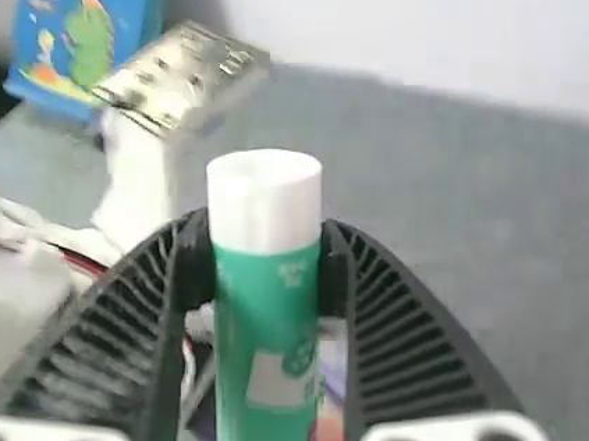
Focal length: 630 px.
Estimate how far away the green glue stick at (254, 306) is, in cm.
12.5
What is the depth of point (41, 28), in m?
0.708
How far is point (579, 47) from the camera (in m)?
0.507
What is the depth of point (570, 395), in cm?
36.9
